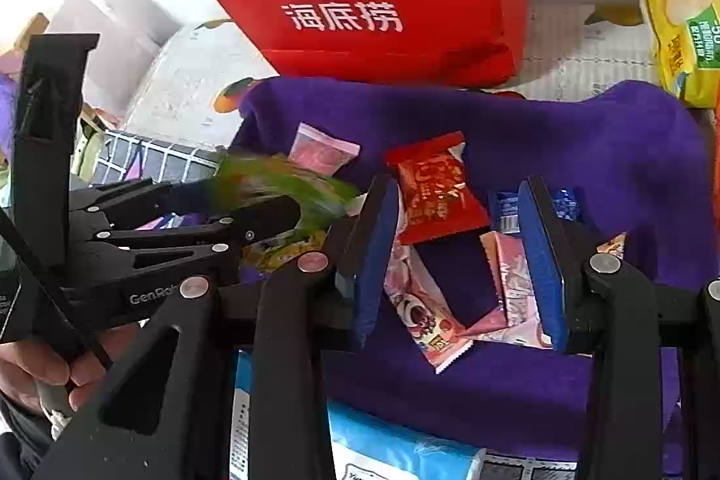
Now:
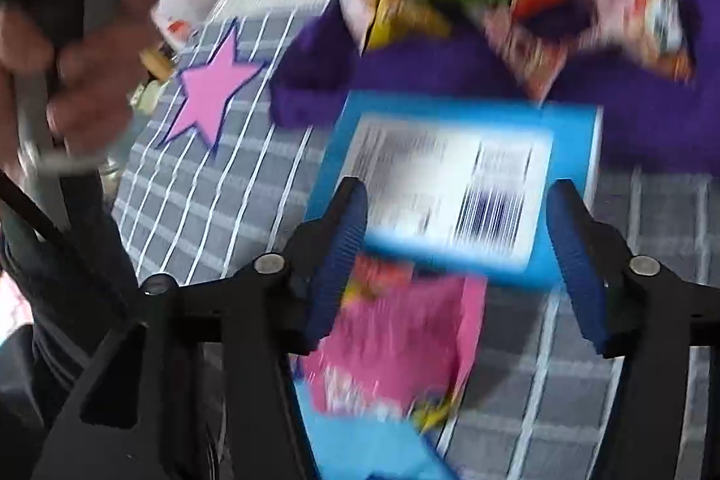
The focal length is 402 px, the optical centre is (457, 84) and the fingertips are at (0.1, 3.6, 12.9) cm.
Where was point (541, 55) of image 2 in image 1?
[441, 331]
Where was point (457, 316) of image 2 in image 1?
out of view
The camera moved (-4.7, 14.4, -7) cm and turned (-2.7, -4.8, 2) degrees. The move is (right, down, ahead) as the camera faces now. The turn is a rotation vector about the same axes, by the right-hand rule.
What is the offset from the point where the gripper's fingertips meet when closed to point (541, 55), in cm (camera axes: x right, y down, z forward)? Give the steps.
In image 1: (441, 331)
Lens distortion: too large to triangulate
Estimated depth ≈ 26.6 cm
Right of the camera ≈ 5.7 cm
Down from the camera ≈ -2.0 cm
Offset = (right, down, depth) - fingertips = (5.7, -2.0, 26.6) - (0.1, 3.6, 12.9) = (5.6, -5.6, 13.7) cm
Between the fingers? no
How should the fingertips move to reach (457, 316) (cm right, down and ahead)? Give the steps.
In image 1: out of view, so can't triangulate
Estimated depth ≈ 17.5 cm
Right of the camera ≈ 0.0 cm
Down from the camera ≈ 11.4 cm
Offset = (right, down, depth) - fingertips = (0.0, 11.4, 17.5) - (0.1, 3.6, 12.9) = (-0.1, 7.8, 4.6) cm
Between the fingers? no
